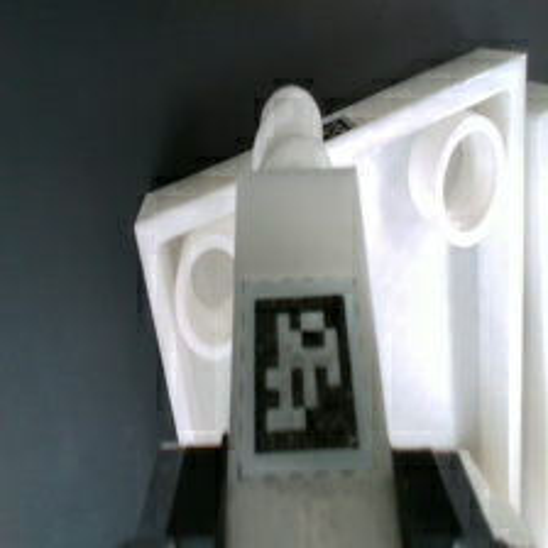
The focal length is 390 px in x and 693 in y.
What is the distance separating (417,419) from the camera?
223 millimetres

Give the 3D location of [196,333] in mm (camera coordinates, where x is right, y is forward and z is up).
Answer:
(-35, 165, -15)

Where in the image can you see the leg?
(299, 294)

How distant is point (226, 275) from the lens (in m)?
0.187

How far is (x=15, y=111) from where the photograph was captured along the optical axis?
0.550 feet

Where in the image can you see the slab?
[441, 233]

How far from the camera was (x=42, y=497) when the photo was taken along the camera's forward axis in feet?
0.664

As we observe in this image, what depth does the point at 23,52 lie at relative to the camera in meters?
0.164

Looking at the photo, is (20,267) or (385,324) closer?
(20,267)

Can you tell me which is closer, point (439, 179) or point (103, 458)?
point (439, 179)

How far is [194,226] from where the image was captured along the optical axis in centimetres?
15.3

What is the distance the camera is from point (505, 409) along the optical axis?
0.660 ft

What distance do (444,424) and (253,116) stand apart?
0.148 meters

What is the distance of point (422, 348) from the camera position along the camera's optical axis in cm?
21.4

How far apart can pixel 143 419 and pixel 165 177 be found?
0.074m

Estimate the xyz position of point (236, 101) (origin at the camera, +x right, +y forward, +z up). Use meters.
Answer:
(-0.019, 0.179, 0.044)

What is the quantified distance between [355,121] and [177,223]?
79 mm

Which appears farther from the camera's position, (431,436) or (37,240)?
(431,436)

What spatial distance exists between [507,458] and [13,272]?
251 mm
